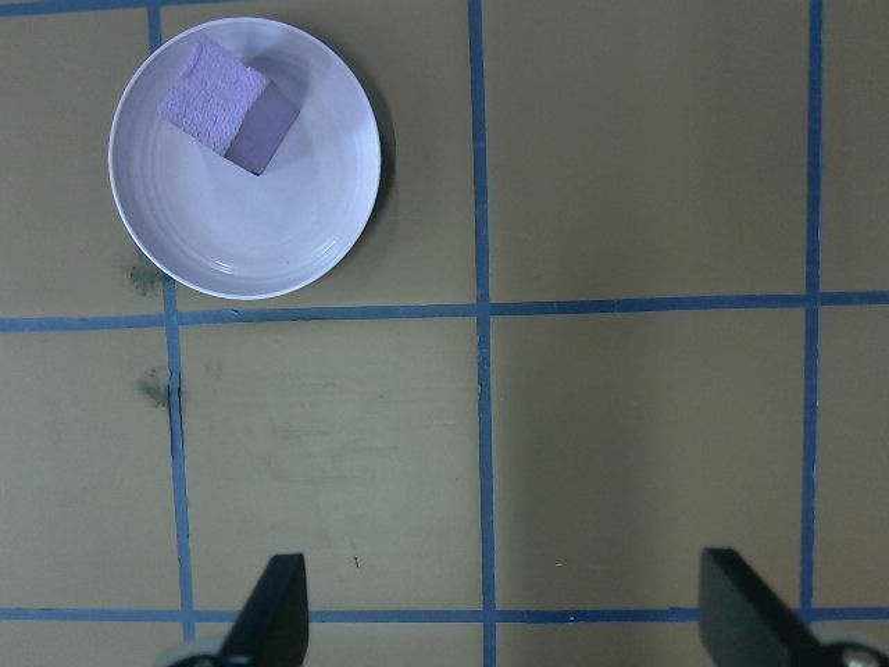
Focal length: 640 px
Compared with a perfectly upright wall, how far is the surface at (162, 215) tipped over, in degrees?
62

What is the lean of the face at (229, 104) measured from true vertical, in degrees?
88

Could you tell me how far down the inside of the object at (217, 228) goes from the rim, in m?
0.023

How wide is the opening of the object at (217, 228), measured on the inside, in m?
0.187

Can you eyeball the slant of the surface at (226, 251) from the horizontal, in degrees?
14

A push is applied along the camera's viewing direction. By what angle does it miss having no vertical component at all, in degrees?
84

